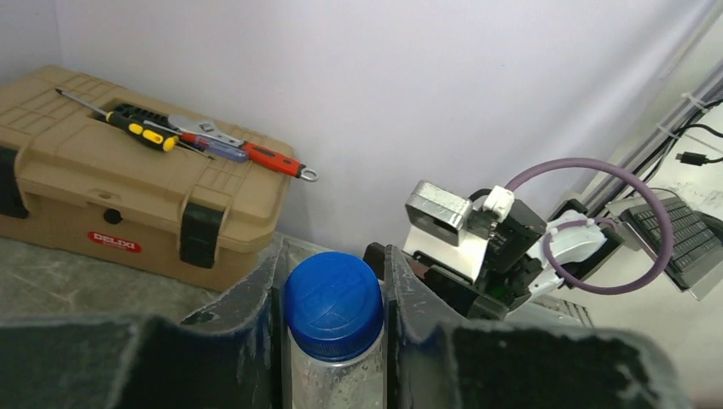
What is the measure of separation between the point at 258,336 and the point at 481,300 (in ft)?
0.68

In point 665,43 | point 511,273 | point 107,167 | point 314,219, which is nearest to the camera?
point 511,273

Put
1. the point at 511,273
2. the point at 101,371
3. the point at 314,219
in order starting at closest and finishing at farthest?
the point at 101,371
the point at 511,273
the point at 314,219

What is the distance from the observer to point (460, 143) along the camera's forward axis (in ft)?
2.29

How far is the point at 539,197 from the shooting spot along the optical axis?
0.75 meters

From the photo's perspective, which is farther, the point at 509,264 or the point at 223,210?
the point at 223,210

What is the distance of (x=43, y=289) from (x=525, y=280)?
0.66 m

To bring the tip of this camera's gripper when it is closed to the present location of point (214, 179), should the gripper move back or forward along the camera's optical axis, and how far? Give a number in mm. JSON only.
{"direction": "forward", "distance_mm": 381}

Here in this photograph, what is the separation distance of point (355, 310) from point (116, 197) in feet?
1.64

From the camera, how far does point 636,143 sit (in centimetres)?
65.7

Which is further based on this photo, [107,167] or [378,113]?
[378,113]

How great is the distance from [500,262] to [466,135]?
418mm

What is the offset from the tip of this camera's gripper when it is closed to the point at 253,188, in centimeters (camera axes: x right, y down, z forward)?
(-15.3, -4.4, 39.8)

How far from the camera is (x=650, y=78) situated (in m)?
0.63

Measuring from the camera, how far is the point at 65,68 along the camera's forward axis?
649 millimetres

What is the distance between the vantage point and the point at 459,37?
0.59 meters

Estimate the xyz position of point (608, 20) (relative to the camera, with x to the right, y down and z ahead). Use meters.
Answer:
(0.394, -0.296, 0.578)

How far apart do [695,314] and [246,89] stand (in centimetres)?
148.4

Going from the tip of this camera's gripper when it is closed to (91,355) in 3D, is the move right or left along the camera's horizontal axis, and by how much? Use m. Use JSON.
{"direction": "left", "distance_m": 0.020}

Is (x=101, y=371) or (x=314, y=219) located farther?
(x=314, y=219)

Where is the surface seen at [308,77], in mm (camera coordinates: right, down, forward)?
(-91, -223, 636)

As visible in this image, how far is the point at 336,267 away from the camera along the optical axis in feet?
0.38

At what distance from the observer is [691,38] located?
596mm

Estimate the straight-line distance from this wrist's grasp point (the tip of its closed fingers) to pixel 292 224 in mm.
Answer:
700

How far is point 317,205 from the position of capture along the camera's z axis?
798 mm

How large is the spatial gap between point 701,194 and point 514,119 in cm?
58.7

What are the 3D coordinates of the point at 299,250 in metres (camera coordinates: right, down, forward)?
(-0.130, 0.093, 0.791)
